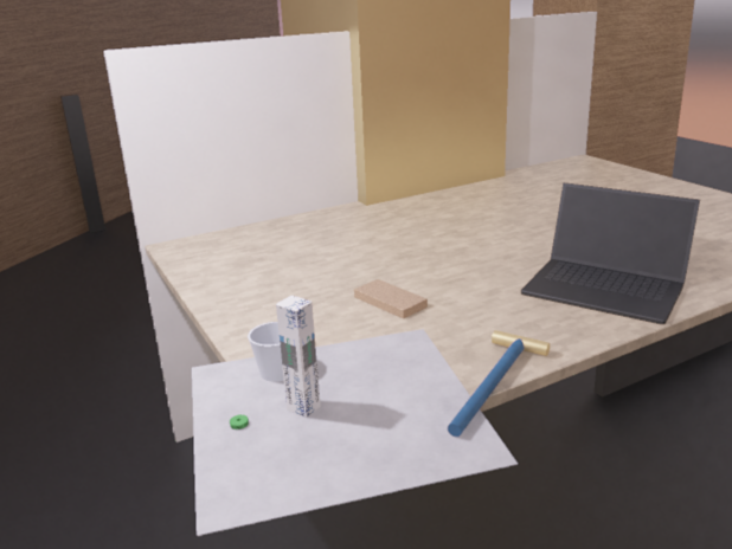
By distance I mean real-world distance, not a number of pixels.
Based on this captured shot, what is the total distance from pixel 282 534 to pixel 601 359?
100.7 centimetres

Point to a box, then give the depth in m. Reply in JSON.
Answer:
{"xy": [391, 298], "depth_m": 1.522}

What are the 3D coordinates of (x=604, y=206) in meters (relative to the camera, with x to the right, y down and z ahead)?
(0.579, -0.165, 1.636)

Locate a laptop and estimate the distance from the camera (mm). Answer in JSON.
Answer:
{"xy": [618, 252], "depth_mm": 1623}

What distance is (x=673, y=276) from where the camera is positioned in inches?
61.47

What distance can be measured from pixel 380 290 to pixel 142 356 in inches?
59.76

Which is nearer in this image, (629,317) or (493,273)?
(629,317)

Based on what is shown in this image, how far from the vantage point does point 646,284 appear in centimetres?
154.9

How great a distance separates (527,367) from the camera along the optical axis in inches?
50.40

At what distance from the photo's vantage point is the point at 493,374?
1214 millimetres

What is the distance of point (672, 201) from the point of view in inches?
61.21

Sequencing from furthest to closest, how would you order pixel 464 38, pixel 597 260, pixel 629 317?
pixel 464 38 → pixel 597 260 → pixel 629 317

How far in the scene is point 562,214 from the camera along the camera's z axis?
5.550 feet

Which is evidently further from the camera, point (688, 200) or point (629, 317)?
point (688, 200)

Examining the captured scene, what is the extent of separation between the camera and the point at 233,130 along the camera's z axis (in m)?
1.964

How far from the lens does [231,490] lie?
101.4 centimetres

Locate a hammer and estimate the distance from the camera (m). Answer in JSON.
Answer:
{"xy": [495, 375], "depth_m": 1.213}

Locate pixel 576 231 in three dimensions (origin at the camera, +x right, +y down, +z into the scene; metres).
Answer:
(0.521, -0.107, 1.675)

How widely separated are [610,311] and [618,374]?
98.5cm

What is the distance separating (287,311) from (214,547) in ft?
3.313
